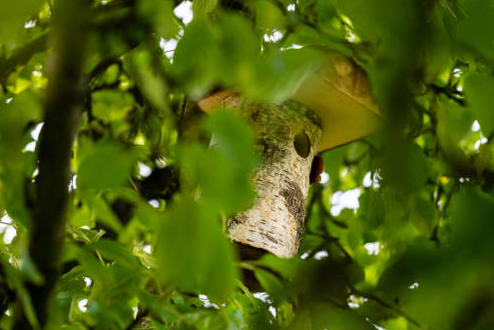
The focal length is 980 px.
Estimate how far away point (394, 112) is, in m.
0.569
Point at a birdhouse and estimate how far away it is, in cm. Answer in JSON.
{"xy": [295, 146], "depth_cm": 124.3}
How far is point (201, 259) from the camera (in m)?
0.604
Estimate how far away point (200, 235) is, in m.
0.606
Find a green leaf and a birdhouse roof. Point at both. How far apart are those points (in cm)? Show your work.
Green leaf: at (225, 162), depth ≈ 62.4 cm
Birdhouse roof: at (329, 101), depth ≈ 120.9 cm
Gap across the image ≈ 17.8 cm
Depth gap = 120.9 - 62.4 = 58.5 cm
Total distance = √(gap across the image² + depth gap²) = √(17.8² + 58.5²) = 61.1 cm
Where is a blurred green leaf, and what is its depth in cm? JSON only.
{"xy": [197, 254], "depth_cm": 60.3}
